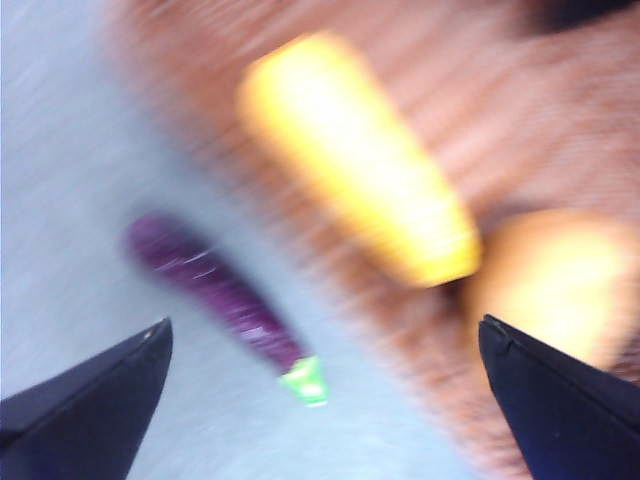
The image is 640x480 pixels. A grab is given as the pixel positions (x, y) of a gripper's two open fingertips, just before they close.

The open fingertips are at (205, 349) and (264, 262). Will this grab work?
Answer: Yes

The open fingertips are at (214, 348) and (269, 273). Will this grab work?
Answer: Yes

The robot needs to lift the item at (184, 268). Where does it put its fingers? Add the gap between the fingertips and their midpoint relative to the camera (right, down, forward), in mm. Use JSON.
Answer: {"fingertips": [[199, 324], [248, 266]], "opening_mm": 53, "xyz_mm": [-74, 39, 325]}

